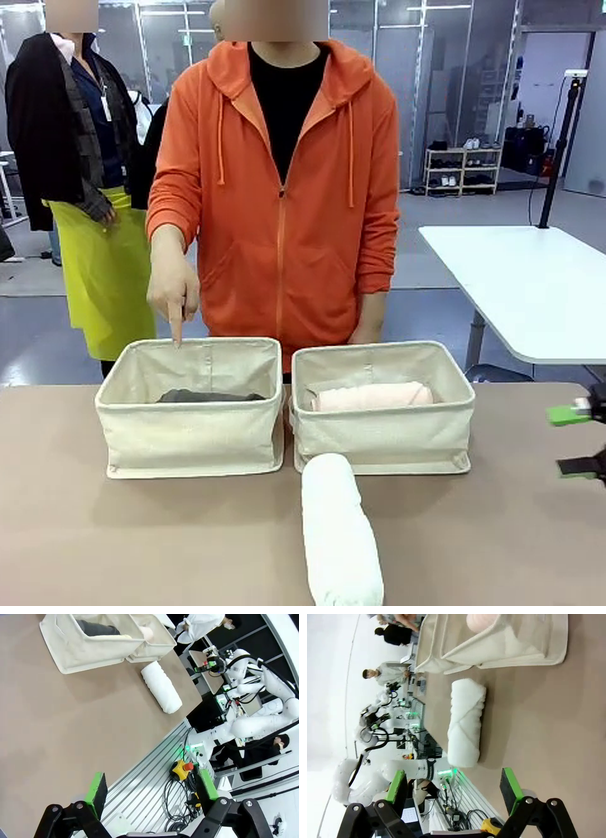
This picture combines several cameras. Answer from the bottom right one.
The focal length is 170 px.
Is the white towel seen at (467, 722)'s width bigger than 4.3 cm? Return JSON. -> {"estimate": true}
please estimate depth for the white towel seen at (467, 722)
Measure in cm. Round it. Return JSON. -> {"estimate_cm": 39}
how long is the thing, the white towel seen at (467, 722)
Measure in cm. Round it. Return JSON. -> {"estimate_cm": 21}
